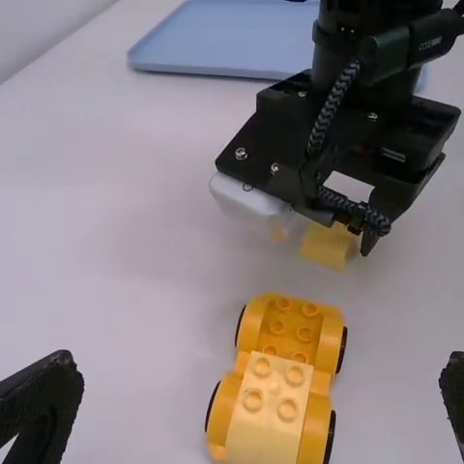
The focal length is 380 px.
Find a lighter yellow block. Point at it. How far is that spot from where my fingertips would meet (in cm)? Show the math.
Where the fingertips would meet: pixel (258, 372), depth ≈ 9.5 cm
Lighter yellow block: pixel (270, 411), depth ≈ 16.9 cm
Ahead = object depth − fingertip depth = 16.9 − 9.5 = 7.4 cm
Right of the fingertips ≈ 0.6 cm
Down from the fingertips ≈ 4.4 cm
Total distance = √(ahead² + right² + down²) = √(7.4² + 0.6² + 4.4²) = 8.6 cm
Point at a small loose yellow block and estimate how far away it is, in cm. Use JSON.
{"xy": [326, 246], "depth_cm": 26.1}
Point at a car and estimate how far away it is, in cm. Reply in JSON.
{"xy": [302, 332], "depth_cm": 21.4}
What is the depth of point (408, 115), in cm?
20.1
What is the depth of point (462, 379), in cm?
8.6
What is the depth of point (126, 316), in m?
0.247
